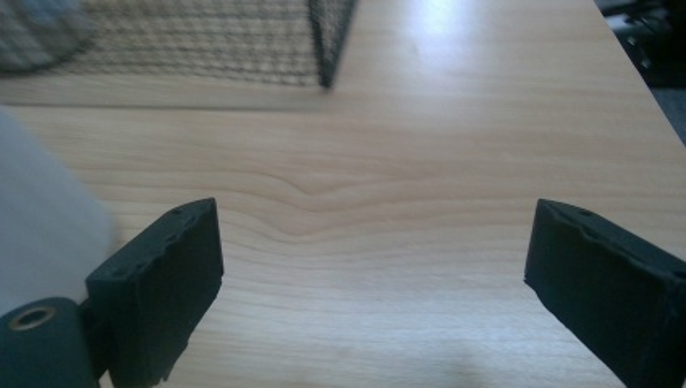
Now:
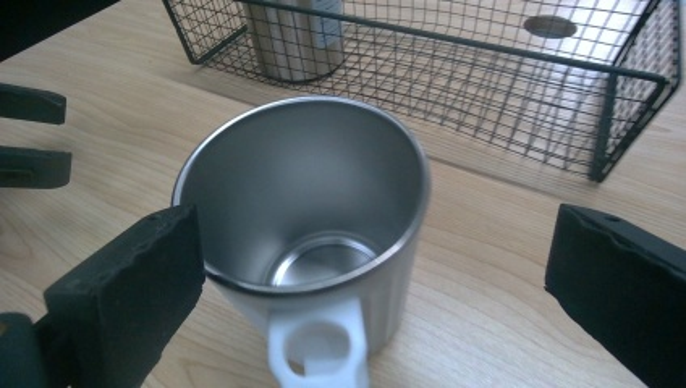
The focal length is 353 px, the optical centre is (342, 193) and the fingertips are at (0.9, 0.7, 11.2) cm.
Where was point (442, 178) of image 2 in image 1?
[190, 124]
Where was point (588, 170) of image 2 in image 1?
[318, 79]
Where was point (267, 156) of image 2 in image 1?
out of view
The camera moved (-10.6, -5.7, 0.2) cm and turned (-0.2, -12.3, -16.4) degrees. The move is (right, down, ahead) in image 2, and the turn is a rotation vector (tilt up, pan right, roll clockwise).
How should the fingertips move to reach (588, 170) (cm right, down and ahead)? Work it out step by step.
Match in image 1: (318, 79)
Lens distortion: small
Without the rotation = (318, 79) rotated by (0.2, 12.3, 16.4) degrees = (427, 84)
Shift in x = 427 − 588 = -161 px
Pixels from centre = 427 − 342 = 85 px
Depth = (focal length × move right − pixels from centre × move ahead) ÷ shift = (353 × (-10.6) − 85 × 0.2) ÷ (-161) = (-3741.8 − 17) ÷ (-161) = -3758.8 ÷ (-161) = 23.3 cm
Right of the camera ≈ 16.4 cm
Down from the camera ≈ -1.5 cm
From the fingertips = (right, down, depth) − fingertips = (16.4, -1.5, 23.3) − (0.9, 0.7, 11.2) = (15.5, -2.2, 12.1) cm
Between the fingers? no
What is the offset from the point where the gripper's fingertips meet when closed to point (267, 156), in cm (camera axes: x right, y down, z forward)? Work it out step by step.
Match in image 1: out of view, so can't triangulate
Depth by eye ≈ 15.5 cm
Right of the camera = (x − centre x) × depth ÷ focal length = (267 − 342) × 15.5 ÷ 353 = -3.3 cm
Down from the camera = (y − centre y) × depth ÷ focal length = (156 − 193) × 15.5 ÷ 353 = -1.6 cm
From the fingertips = (right, down, depth) − fingertips = (-3.3, -1.6, 15.5) − (0.9, 0.7, 11.2) = (-4.2, -2.3, 4.3) cm
Between the fingers? no
